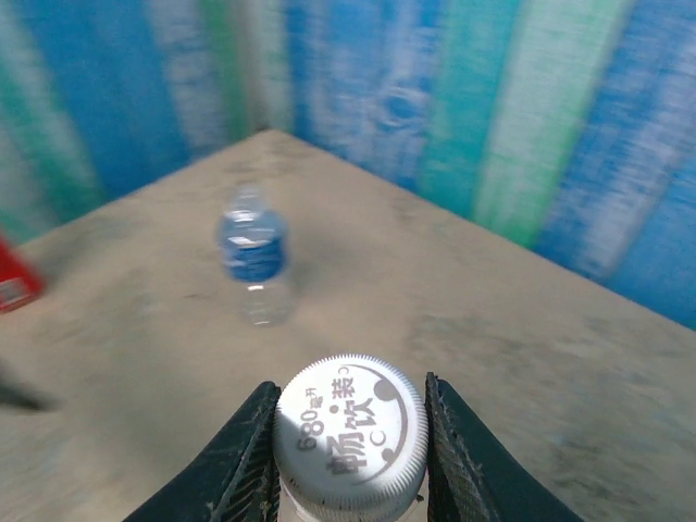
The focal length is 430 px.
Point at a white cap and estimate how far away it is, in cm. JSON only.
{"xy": [351, 421], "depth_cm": 7.7}
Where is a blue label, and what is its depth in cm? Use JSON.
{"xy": [257, 263], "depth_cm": 40.0}
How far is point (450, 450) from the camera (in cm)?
6.9
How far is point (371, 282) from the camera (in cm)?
51.3
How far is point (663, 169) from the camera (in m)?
0.416
